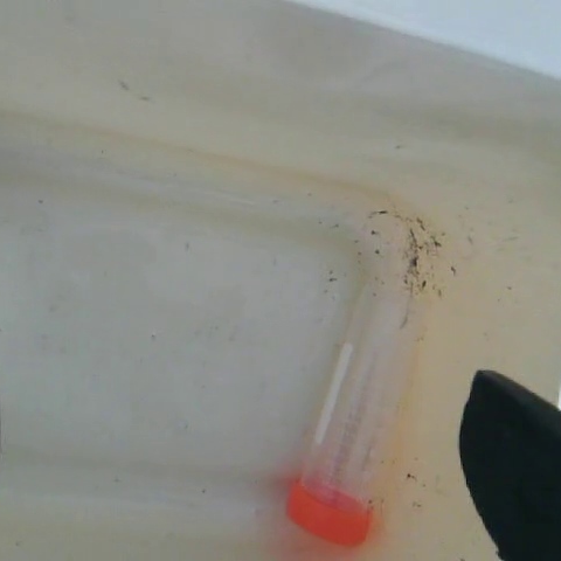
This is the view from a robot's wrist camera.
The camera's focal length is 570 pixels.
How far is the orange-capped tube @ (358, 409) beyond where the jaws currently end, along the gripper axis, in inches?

4.5 inches

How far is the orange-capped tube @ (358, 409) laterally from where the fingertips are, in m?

0.054 meters right

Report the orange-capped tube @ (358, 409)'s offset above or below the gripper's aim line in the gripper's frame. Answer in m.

0.081 meters down

